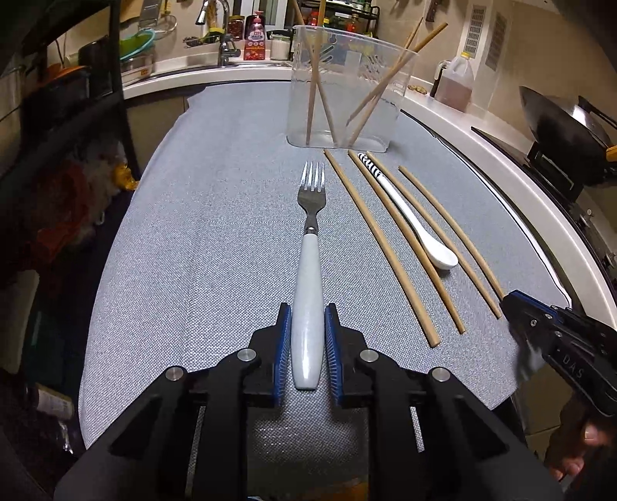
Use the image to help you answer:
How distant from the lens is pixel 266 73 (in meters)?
0.56

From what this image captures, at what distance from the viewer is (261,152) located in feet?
0.84

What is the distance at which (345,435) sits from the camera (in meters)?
0.09

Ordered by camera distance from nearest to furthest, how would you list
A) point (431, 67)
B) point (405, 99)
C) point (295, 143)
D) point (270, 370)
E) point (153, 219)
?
1. point (270, 370)
2. point (153, 219)
3. point (295, 143)
4. point (405, 99)
5. point (431, 67)

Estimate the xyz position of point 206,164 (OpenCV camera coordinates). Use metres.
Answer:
(-0.110, -0.093, 0.227)

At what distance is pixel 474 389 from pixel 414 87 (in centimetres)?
99.3

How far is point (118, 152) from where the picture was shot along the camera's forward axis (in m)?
0.56

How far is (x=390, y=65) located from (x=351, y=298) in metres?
0.27

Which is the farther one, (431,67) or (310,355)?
(431,67)

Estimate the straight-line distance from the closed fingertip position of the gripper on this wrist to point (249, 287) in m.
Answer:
0.04

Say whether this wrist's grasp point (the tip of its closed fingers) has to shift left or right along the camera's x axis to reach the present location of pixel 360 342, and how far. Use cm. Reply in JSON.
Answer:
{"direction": "right", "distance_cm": 2.0}

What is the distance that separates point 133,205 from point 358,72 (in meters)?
0.28

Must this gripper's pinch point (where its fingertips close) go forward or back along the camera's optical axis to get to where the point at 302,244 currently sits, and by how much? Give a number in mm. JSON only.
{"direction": "forward", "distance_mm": 33}

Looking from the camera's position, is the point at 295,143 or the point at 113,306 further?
the point at 295,143

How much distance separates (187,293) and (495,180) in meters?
0.43

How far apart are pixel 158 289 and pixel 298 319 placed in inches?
3.57

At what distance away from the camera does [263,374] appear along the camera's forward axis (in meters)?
0.07

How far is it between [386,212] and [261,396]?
18.5cm

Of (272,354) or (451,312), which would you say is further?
(451,312)

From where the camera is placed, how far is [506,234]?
223 millimetres

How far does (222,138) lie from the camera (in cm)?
27.4

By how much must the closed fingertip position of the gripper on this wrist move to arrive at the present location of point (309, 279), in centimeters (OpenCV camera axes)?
(0.0, -1.8, 0.8)

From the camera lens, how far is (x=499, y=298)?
0.15m

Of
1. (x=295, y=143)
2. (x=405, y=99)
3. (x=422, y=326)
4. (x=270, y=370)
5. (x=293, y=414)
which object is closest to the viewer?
(x=270, y=370)

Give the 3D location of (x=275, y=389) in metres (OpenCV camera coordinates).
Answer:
(-0.011, 0.043, 0.065)

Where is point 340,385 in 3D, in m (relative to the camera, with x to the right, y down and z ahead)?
(0.010, 0.043, 0.066)

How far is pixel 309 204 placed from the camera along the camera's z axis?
196 mm
